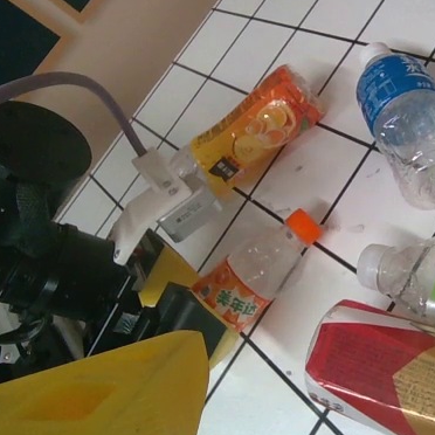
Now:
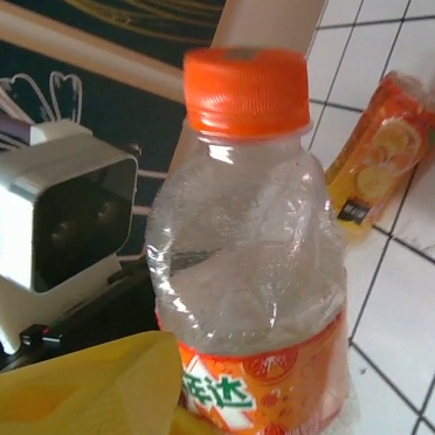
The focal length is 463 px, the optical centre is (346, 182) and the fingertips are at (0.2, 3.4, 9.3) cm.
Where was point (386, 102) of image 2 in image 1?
[277, 86]
